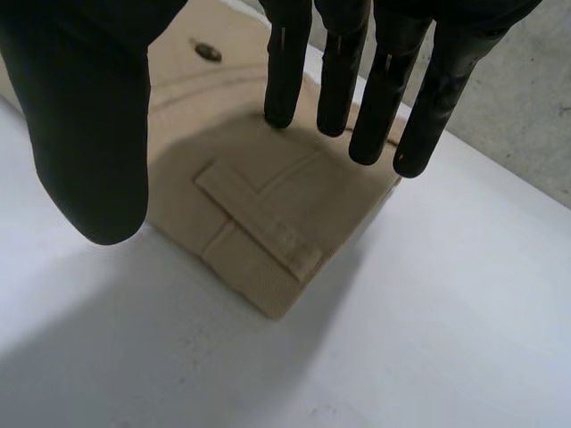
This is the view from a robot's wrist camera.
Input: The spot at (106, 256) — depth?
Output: roughly 12.4 cm
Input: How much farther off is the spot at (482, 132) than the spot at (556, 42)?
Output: roughly 7.8 cm
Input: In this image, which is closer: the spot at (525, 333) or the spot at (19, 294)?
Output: the spot at (19, 294)
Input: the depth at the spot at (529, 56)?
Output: roughly 48.8 cm
